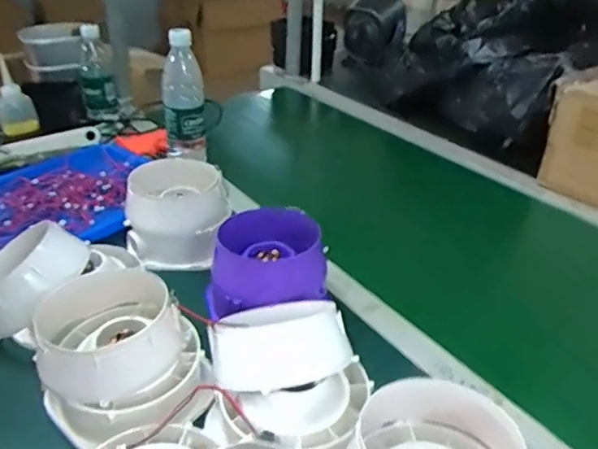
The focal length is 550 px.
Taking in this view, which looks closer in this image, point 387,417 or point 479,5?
point 387,417

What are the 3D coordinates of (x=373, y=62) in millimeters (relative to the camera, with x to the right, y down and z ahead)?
(200, -437, 1479)

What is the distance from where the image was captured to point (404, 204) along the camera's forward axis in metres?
1.012

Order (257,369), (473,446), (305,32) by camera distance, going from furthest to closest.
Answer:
(305,32), (257,369), (473,446)

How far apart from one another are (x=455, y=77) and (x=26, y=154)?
78.1 centimetres

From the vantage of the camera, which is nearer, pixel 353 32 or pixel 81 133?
pixel 81 133

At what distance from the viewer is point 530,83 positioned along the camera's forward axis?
0.894 m

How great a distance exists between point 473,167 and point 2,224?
0.739 metres

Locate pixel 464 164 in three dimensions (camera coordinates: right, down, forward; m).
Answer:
(0.289, -0.104, 0.959)

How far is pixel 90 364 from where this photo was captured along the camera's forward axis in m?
0.436

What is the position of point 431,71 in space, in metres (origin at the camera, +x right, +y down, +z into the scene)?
(0.262, -0.302, 1.081)

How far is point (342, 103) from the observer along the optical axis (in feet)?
3.895

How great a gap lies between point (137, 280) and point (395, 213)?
0.591m

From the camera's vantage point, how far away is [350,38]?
148.1cm

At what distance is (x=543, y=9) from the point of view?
908 millimetres

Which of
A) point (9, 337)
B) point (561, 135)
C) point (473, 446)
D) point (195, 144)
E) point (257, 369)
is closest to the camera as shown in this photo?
point (473, 446)

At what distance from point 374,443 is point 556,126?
62.2 centimetres

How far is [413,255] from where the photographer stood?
993 millimetres

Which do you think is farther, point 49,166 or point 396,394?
point 49,166

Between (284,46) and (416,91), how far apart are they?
18.06 inches

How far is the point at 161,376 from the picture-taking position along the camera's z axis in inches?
18.60

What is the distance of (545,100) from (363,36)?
713 mm

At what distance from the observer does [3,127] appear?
100.1 cm
